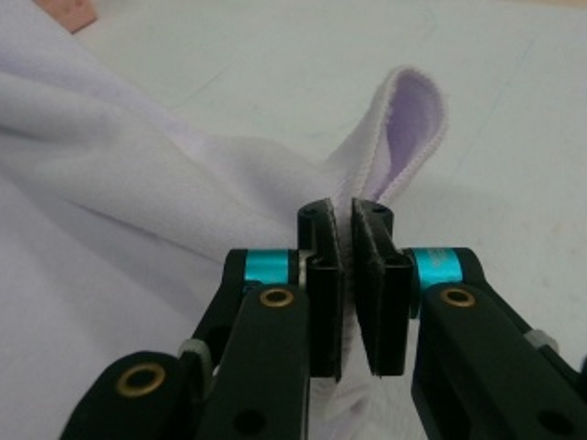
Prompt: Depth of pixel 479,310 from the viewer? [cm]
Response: 6.5cm

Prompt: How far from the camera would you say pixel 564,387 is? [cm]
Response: 4.9cm

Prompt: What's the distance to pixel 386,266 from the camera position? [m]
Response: 0.076m

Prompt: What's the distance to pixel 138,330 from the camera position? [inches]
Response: 7.6in

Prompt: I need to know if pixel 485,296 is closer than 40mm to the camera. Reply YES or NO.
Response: NO

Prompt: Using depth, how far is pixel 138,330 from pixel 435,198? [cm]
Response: 16.2cm

